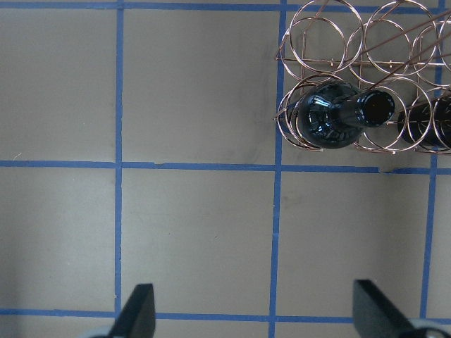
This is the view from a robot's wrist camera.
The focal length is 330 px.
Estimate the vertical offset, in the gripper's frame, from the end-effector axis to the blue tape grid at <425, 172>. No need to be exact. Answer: 22 mm up
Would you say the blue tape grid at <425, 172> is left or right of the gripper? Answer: right
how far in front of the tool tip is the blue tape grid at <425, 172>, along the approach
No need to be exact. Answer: roughly 342 mm
